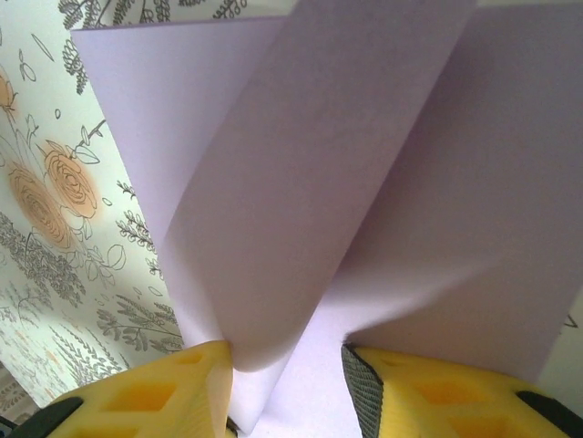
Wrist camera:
The estimated depth of pixel column 424, row 322 from the camera is seven centimetres.
Of pixel column 2, row 273 and pixel column 247, row 339, the lower depth value goes to pixel column 247, row 339.
Pixel column 186, row 239 sits nine centimetres from the camera.
Pixel column 179, row 115 lies at a distance from pixel column 186, row 239 of about three centimetres.
Measured from the camera, pixel column 178, row 282 is eleven centimetres away.
The Euclidean distance from pixel column 2, row 273 to pixel column 178, row 282 measures twenty-two centimetres.
The distance of pixel column 378, row 261 from pixel column 247, row 339 is about five centimetres.
The z-distance from the camera to pixel column 378, row 261 is seven centimetres.
